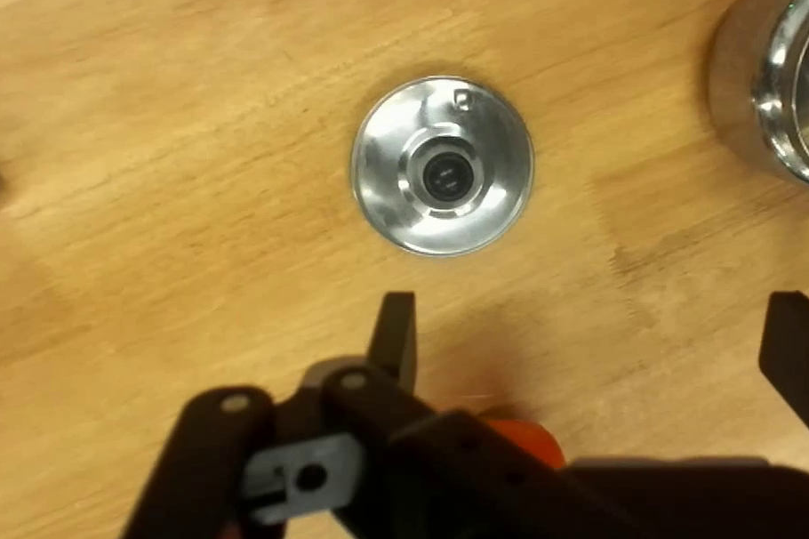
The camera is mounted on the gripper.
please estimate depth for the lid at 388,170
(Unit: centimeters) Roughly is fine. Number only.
33
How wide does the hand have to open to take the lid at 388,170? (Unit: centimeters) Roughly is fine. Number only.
10
